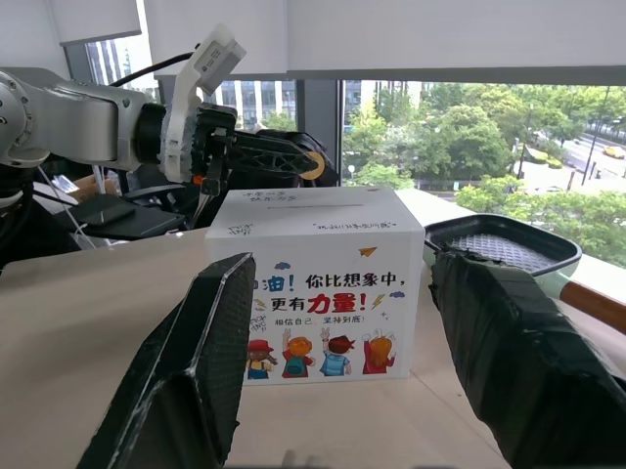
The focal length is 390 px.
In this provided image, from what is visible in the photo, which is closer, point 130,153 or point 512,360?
point 512,360

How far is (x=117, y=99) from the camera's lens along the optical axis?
27.5 centimetres

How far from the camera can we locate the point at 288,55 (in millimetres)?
1108

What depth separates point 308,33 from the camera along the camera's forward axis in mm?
1009

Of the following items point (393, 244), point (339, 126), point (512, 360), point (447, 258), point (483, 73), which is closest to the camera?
point (512, 360)

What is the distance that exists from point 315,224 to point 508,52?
52.9cm

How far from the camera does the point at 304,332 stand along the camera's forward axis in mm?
297

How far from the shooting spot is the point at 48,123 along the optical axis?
276 millimetres

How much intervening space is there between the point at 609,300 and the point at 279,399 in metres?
0.34

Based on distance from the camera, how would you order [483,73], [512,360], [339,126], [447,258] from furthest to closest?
[339,126], [483,73], [447,258], [512,360]

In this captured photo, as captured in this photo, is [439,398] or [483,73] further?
[483,73]

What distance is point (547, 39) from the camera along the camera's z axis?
0.55 meters

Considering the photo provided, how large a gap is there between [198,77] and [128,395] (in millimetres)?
243

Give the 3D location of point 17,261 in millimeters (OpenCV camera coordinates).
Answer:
(-451, 43, 602)

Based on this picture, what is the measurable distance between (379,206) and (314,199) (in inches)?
2.25

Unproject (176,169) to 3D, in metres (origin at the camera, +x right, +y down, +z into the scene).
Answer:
(-0.090, -0.045, 0.272)

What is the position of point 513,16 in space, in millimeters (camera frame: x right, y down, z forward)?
(323, -336, 584)

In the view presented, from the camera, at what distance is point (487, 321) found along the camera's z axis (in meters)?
0.07

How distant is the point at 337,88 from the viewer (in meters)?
1.08

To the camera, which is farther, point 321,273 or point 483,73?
point 483,73

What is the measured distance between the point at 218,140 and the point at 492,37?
0.56m

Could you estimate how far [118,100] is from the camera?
10.79 inches

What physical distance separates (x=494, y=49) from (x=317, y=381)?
60.0 centimetres
